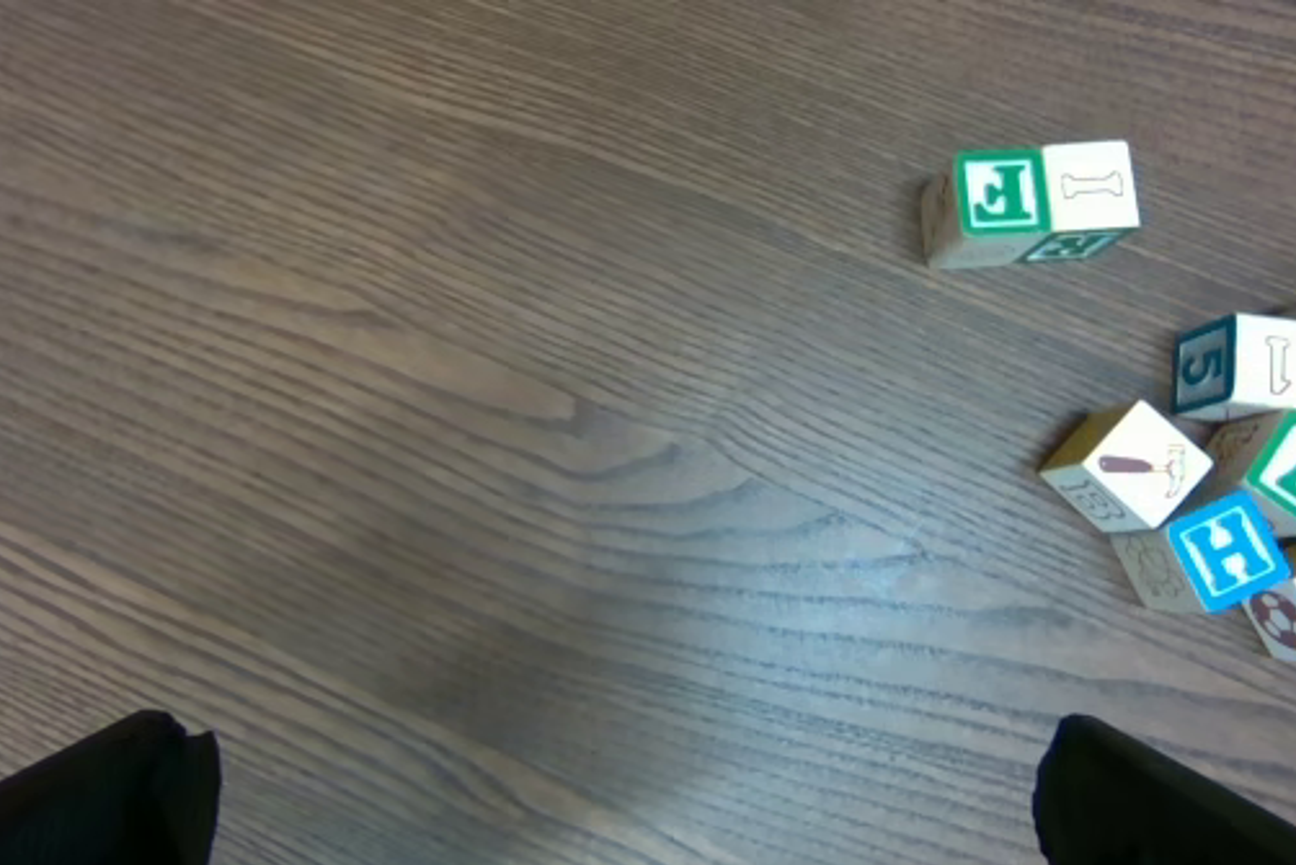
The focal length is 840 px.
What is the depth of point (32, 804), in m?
0.071
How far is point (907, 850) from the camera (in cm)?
27.9
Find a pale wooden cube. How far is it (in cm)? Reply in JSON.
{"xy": [1126, 466], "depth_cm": 26.5}
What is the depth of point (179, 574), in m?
0.294
